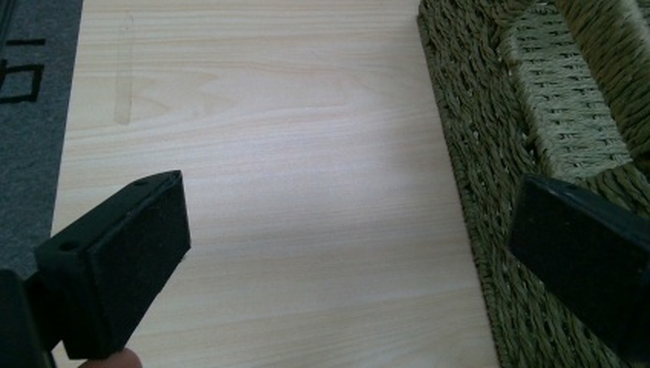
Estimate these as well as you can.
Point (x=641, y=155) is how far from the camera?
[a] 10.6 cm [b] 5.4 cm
[a]
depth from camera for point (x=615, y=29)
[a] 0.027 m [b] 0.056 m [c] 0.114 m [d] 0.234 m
[c]
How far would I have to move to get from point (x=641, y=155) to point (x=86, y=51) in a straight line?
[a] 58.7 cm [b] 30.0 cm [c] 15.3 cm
[b]
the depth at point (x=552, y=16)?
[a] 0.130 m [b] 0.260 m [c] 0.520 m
[b]
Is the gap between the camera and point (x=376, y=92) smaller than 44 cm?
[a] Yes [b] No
[a]
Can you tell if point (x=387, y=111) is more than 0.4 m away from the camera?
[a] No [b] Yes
[a]
